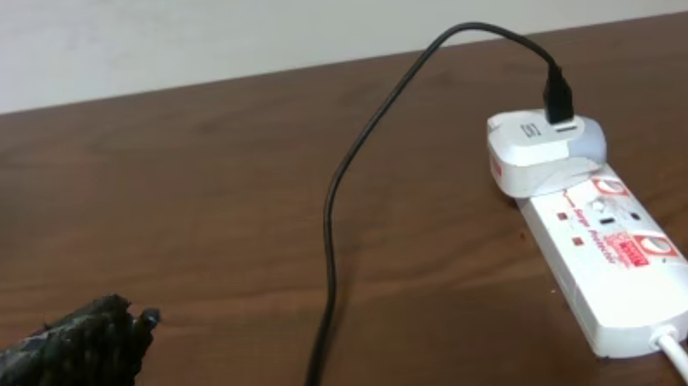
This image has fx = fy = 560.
Query: Do I correct left or right to get aligned with the socket at (x=612, y=253)? Answer in a sentence.
Result: For alignment with the socket at (x=612, y=253), the direction of travel is right.
Query: Robot, how far forward along the gripper's pointing direction is the socket at (x=612, y=253) from your fingertips? Answer in a sentence.
Result: In the gripper's forward direction, the gap from the tips to the socket at (x=612, y=253) measures 17.4 cm.
